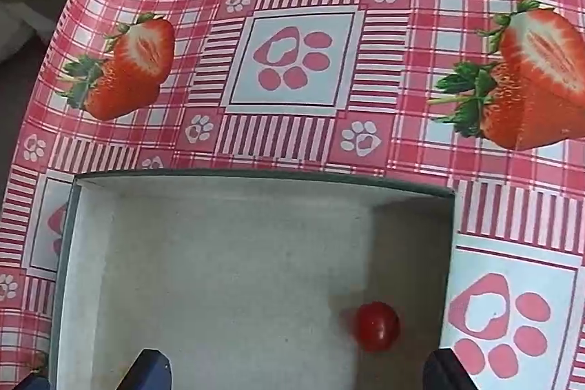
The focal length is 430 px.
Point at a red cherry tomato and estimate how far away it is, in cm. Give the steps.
Position in the image: (376, 322)
Edge pixels: (377, 302), (377, 351)
Size in pixels = 351 - 302 = 49 px
Actual size: about 2.1 cm
Depth = focal length * actual size / size in pixels = 430 * 2.1 / 49 = 18.4 cm
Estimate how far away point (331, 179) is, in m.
0.168
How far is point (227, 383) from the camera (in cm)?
20.5
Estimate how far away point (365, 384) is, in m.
0.180
